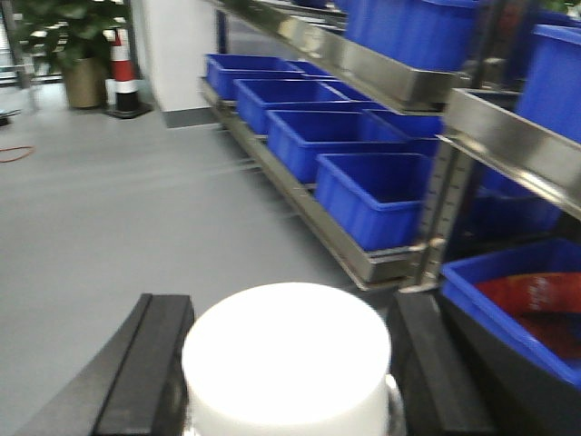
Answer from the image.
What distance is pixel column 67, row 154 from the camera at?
250 cm
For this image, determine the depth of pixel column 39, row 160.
242 cm
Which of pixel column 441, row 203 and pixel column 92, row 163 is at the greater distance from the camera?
Pixel column 92, row 163
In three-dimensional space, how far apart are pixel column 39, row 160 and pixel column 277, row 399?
270 cm
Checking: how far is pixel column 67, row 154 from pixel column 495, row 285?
226 cm
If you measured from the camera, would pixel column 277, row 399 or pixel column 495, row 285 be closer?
Pixel column 277, row 399
